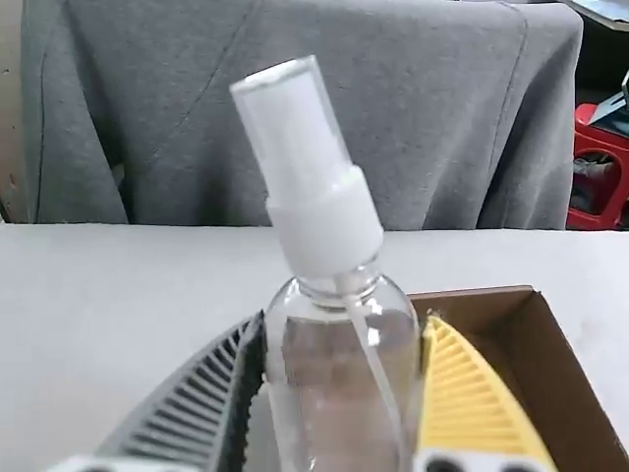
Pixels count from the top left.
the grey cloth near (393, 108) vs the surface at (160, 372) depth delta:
63 millimeters
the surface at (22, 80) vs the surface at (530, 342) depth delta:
88 millimeters
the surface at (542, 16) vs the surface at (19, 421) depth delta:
70 millimeters
